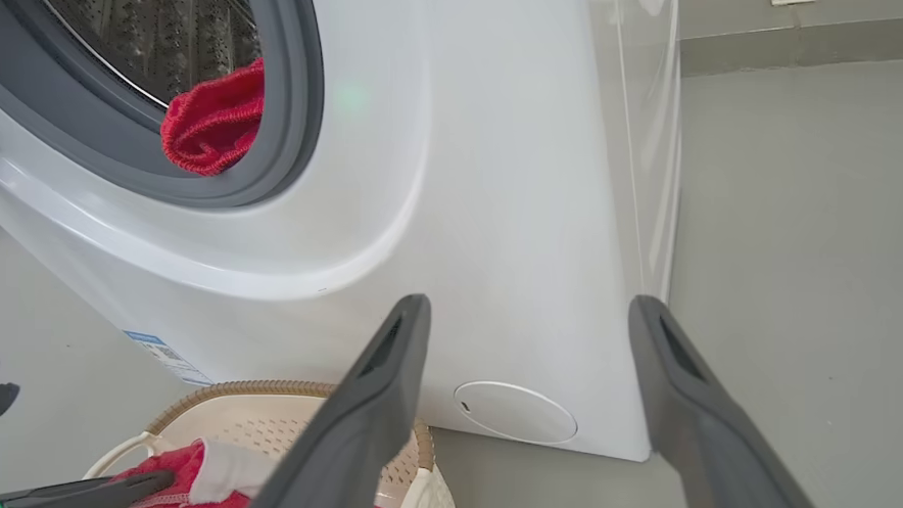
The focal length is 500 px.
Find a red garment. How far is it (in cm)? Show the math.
Position in the image: (210, 123)
Edges: (203, 81), (236, 162)
Apparent size = √((236 − 203)² + (162 − 81)²) = 87 px
True size ≈ 5.2 cm
Depth = focal length × true size / apparent size = 500 × 5.2 / 87 = 29.9 cm
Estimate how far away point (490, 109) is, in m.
0.210
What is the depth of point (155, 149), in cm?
37.9
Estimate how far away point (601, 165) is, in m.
0.214
